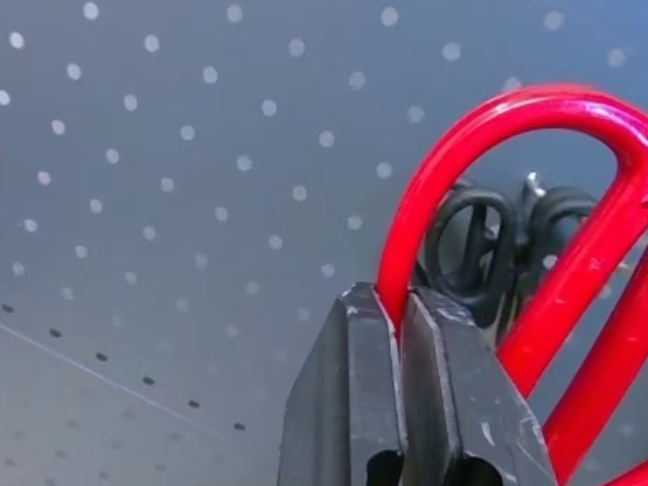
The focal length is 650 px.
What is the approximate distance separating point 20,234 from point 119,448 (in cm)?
11.7

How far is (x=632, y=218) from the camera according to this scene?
0.334 ft

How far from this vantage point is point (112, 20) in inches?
9.37

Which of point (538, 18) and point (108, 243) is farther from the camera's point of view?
point (108, 243)

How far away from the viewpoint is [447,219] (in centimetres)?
21.1

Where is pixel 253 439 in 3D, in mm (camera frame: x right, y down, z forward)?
(-34, 93, 304)

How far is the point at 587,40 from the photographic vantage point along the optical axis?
0.21 m

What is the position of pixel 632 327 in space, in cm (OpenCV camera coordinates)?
(5.3, 1.4, 10.8)

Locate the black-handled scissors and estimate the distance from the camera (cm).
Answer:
(508, 244), 20.4 cm

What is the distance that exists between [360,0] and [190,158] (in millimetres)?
87

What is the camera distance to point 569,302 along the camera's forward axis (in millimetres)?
107

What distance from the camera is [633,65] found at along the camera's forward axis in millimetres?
210

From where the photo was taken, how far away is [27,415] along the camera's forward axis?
325 mm

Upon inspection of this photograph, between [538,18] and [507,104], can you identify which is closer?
[507,104]

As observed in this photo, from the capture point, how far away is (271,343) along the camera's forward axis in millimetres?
280

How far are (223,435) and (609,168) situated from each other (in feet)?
0.68

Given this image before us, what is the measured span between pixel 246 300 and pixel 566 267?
0.18 meters

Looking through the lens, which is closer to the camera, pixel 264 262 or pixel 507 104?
pixel 507 104
